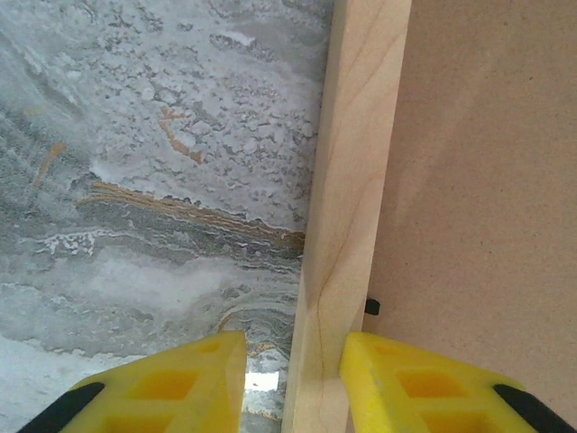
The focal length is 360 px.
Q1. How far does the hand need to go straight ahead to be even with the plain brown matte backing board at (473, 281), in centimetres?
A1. The plain brown matte backing board at (473, 281) is 2.3 centimetres ahead.

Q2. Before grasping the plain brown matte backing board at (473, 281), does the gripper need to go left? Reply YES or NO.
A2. NO

